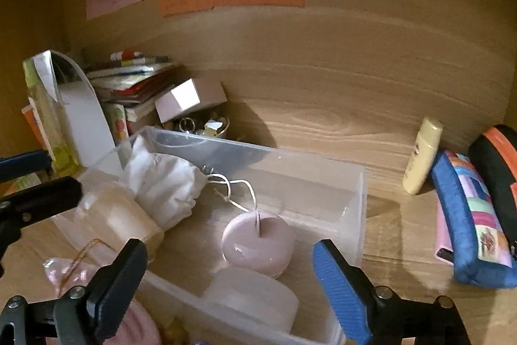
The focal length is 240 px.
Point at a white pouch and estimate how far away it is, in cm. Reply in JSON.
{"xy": [163, 185], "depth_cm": 24.0}
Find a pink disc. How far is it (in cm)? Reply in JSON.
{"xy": [256, 245], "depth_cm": 18.0}
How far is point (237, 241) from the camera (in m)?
0.189
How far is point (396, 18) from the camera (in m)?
0.178
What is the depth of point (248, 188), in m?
0.262
